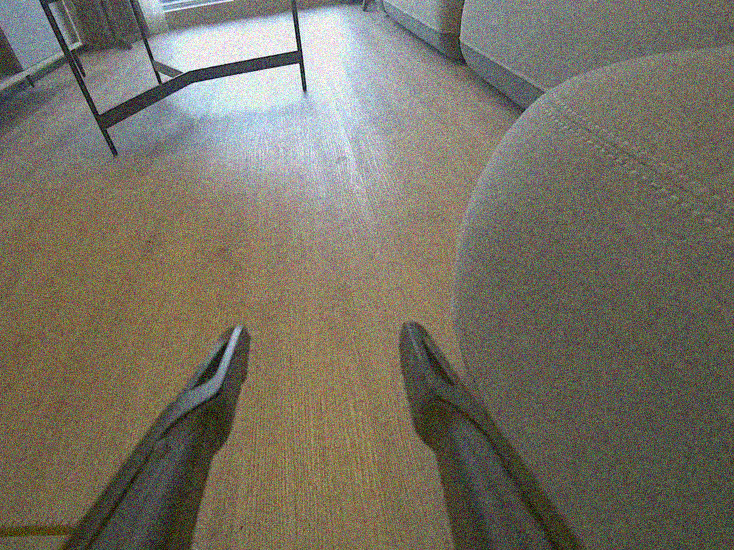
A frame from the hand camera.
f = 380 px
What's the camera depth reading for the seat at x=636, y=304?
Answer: Approx. 0.169 metres.
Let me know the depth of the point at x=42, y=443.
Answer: Approx. 0.419 metres.
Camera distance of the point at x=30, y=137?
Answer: Approx. 1.234 metres.
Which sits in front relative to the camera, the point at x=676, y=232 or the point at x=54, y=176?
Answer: The point at x=676, y=232.
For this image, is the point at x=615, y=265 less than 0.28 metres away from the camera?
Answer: Yes.
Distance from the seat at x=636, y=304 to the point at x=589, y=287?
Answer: Approx. 0.025 metres.
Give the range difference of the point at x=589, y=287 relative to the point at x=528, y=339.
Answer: Approx. -0.050 metres.
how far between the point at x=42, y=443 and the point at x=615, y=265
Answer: Approx. 0.610 metres.
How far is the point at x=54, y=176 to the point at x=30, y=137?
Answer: Approx. 0.483 metres.
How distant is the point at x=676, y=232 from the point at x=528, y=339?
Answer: Approx. 0.103 metres.
